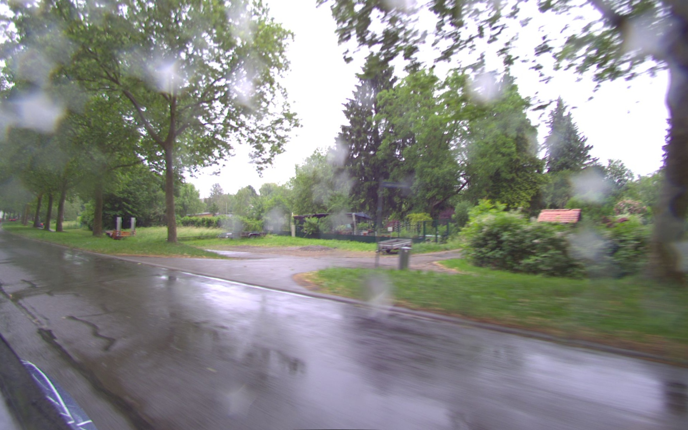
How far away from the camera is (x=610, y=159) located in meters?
55.9

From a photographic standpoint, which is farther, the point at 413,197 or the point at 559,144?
the point at 559,144

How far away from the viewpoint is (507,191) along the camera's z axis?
34.7 metres

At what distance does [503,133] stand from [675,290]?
31.1m

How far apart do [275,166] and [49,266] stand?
1404 cm

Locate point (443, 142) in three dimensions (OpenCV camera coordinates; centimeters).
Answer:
(1165, -771, 3993)

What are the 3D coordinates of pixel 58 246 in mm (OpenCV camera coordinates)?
(-17617, 1990, 22472)

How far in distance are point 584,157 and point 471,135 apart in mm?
24953

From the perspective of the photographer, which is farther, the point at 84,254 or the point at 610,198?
the point at 610,198

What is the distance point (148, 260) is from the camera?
13.1 m

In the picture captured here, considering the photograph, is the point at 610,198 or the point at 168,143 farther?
the point at 610,198

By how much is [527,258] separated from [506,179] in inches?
1102

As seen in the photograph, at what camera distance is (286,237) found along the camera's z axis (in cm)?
3806

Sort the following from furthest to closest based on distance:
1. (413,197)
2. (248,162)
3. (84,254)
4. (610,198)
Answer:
(413,197) > (610,198) > (248,162) > (84,254)

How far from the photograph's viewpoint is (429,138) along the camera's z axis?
36.2 metres

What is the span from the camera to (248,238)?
3521 centimetres

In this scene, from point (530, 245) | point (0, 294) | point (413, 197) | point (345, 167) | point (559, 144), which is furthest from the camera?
point (559, 144)

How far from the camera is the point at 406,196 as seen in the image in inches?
1930

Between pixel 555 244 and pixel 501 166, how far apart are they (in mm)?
21793

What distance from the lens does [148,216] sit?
54719 millimetres

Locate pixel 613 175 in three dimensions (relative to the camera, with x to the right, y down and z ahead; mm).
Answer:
(42200, -5716, 54863)

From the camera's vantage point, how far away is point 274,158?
2405 centimetres

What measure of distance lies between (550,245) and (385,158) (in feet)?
101
